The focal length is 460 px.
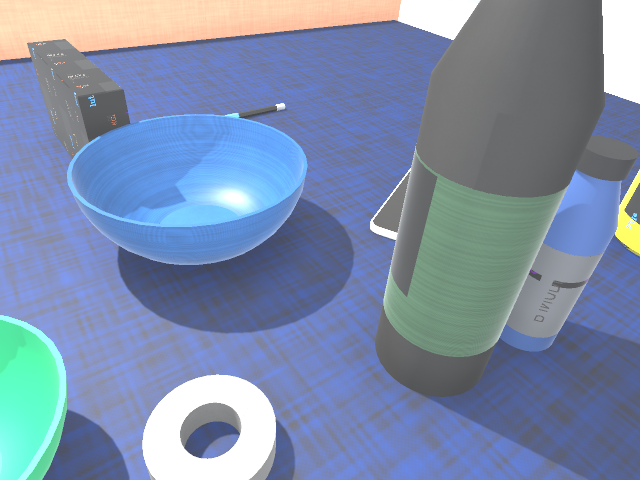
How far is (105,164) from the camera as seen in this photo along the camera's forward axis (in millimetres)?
397

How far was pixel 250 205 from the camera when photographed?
1.434 ft

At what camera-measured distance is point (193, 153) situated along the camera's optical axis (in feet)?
1.48

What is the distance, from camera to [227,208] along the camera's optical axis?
43.8 centimetres

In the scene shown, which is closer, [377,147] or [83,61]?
[83,61]

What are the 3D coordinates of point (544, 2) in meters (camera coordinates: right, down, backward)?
(0.083, -0.088, -0.172)

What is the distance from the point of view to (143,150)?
16.87 inches

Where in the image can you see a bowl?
(189, 186)

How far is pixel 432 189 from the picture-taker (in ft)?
0.72

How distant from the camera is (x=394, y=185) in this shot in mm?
501

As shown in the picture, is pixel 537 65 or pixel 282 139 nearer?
pixel 537 65

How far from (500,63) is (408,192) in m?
0.08

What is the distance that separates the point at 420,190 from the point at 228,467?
0.17 metres

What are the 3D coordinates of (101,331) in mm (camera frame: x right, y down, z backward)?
(-150, 63, -318)

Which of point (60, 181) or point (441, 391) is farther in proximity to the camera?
point (60, 181)

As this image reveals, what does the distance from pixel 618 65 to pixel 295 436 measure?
2.56 meters

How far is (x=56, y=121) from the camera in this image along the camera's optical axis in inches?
19.66

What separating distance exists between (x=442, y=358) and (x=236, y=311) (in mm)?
151
